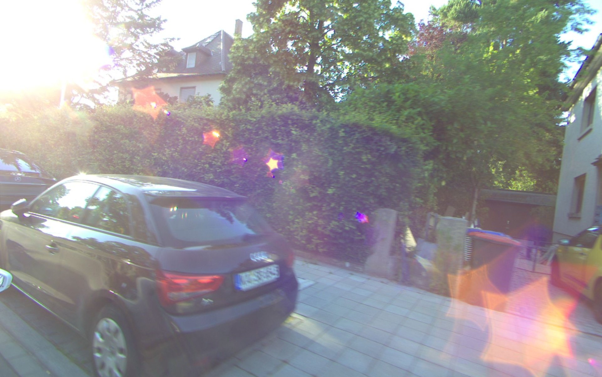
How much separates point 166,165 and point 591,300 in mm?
9336

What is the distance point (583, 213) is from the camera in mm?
10776

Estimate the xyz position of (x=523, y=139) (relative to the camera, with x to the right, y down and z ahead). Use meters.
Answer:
(5.44, -1.35, 7.62)

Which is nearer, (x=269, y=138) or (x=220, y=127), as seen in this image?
(x=269, y=138)

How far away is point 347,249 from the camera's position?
5.87 meters

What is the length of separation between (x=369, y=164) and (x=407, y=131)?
1.09 m

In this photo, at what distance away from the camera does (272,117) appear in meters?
6.68

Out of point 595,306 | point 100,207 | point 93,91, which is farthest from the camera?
point 93,91

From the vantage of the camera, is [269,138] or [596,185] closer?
[269,138]

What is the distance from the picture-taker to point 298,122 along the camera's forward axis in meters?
6.36

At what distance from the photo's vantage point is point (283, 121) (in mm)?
6498

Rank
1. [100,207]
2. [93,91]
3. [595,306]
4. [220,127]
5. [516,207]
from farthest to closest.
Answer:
1. [516,207]
2. [93,91]
3. [220,127]
4. [595,306]
5. [100,207]

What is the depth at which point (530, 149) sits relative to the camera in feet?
24.1

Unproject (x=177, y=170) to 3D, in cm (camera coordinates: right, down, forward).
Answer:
(-335, -69, 828)

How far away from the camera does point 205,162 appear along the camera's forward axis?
7.56 m

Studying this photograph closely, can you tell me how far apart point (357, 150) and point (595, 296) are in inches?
173

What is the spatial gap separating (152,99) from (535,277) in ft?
51.6

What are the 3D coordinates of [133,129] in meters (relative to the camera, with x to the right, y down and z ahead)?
(-4.86, -1.86, 8.90)

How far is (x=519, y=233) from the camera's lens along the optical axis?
19578mm

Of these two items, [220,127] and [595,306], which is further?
[220,127]

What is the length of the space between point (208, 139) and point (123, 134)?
11.3 feet

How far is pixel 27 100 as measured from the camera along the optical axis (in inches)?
642

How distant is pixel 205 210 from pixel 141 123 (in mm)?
7514
